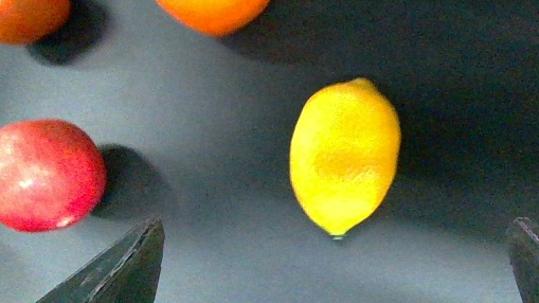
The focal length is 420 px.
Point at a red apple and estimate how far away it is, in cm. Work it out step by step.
Position in the image: (39, 170)
Opposite edges: (34, 120), (46, 230)
Apparent size = √((46 - 34)² + (230 - 120)²) = 111 px
Physical size ≈ 7.5 cm
Distance from the camera = focal length × physical size / apparent size = 420 × 7.5 / 111 = 28.4 cm
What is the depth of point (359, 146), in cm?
23.3
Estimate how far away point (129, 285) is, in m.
0.082
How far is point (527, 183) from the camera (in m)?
0.255
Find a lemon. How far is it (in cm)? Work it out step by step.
Position in the image: (345, 141)
Opposite edges: (310, 218), (375, 88)
Apparent size = √((375 - 310)² + (218 - 88)²) = 145 px
Physical size ≈ 8.6 cm
Distance from the camera = focal length × physical size / apparent size = 420 × 8.6 / 145 = 24.9 cm
